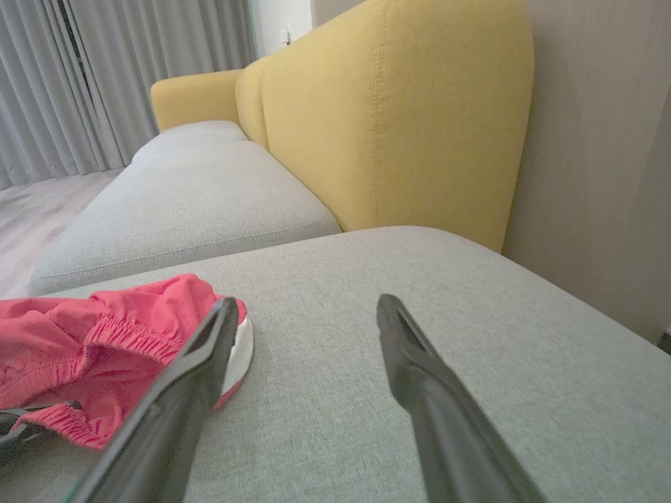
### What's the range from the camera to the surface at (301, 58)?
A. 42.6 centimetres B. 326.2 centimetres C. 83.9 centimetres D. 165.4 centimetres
C.

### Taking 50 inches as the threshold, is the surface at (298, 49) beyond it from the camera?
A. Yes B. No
B.

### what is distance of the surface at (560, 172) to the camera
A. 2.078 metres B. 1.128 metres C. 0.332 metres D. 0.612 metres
D.

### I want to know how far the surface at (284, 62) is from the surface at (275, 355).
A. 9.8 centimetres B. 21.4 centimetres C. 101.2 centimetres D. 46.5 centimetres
C.

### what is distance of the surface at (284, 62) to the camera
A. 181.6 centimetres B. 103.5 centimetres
B.

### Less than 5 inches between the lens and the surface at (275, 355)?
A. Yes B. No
B.

